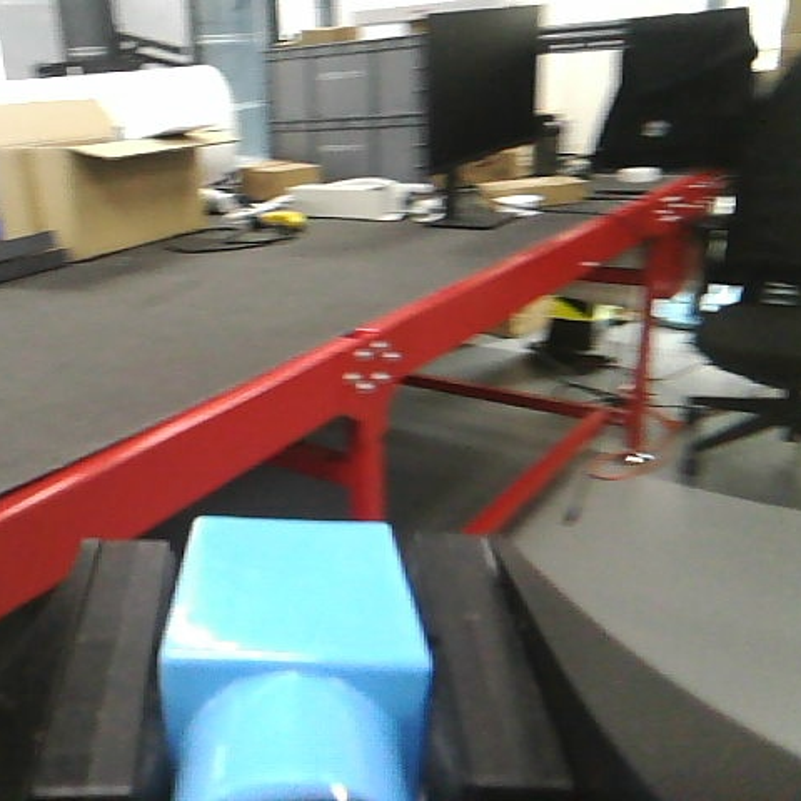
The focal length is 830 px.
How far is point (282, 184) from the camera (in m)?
2.44
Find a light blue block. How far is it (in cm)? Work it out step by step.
Location: (291, 643)
Endpoints: (159, 658), (431, 658)
Size in pixels = 431 − 159 = 272 px
True size ≈ 3.0 cm
Depth = focal length × true size / size in pixels = 830 × 3.0 / 272 = 9.2 cm
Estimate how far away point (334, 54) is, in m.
2.52
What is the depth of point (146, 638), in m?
0.10
